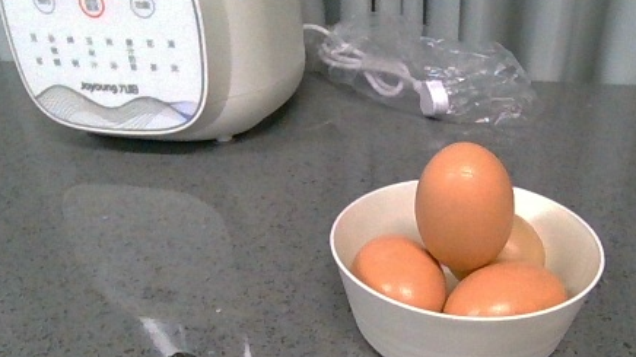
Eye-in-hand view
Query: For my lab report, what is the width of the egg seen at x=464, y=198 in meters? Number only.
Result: 0.041
